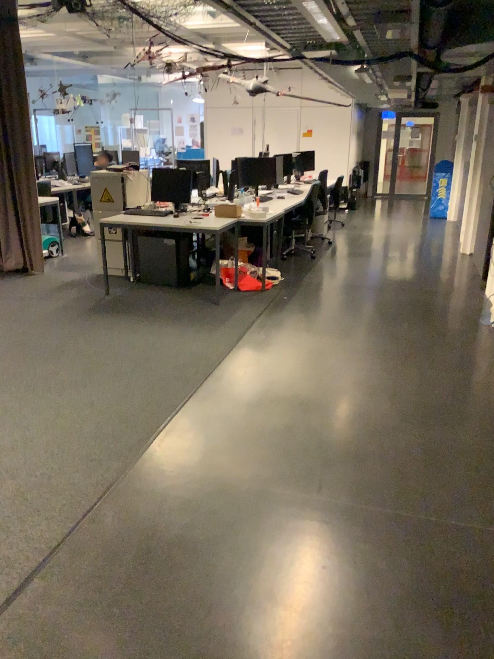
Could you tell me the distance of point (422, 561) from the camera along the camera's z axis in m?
2.01

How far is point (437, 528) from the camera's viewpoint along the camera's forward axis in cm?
218

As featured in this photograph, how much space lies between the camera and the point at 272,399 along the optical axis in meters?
3.27

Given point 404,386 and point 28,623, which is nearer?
point 28,623

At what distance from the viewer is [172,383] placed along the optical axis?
3.45 metres

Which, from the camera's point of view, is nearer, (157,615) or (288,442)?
(157,615)

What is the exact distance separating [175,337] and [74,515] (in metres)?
2.12

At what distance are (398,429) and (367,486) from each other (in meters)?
0.57

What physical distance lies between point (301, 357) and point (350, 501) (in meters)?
1.63

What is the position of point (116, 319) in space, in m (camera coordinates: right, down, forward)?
(-1.11, -0.03, 4.65)

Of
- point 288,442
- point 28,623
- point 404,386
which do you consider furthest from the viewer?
point 404,386

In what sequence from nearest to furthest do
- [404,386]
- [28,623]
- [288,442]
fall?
[28,623] → [288,442] → [404,386]

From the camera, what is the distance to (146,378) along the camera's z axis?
3.51m

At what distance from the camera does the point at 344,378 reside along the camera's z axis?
3559 mm

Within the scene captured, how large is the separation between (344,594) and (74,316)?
350cm

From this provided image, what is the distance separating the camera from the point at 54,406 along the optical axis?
3.13 meters

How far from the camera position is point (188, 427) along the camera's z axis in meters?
2.93

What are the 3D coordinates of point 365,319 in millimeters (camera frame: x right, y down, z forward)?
(1026, -26, 4699)

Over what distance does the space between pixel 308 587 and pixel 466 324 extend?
317cm

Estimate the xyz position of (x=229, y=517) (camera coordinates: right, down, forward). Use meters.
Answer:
(-0.07, 0.80, 2.25)

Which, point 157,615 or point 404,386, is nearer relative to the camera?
point 157,615

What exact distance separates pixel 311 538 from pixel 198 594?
1.65ft

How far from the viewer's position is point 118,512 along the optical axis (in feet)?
7.43
